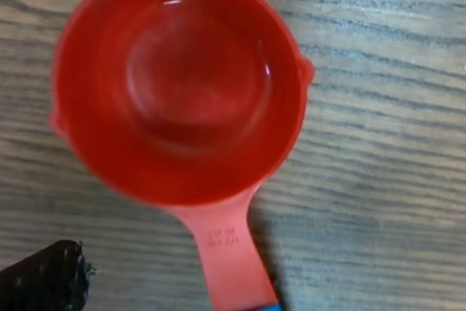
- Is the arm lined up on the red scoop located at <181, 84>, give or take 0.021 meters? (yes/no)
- No
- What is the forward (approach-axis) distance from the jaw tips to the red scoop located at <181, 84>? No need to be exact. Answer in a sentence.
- Measured along the approach axis, the fingertips are short of the red scoop located at <181, 84> by 0.06 meters.
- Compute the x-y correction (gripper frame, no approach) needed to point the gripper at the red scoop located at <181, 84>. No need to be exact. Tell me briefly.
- It's 0.03 meters left and 0.02 meters up.
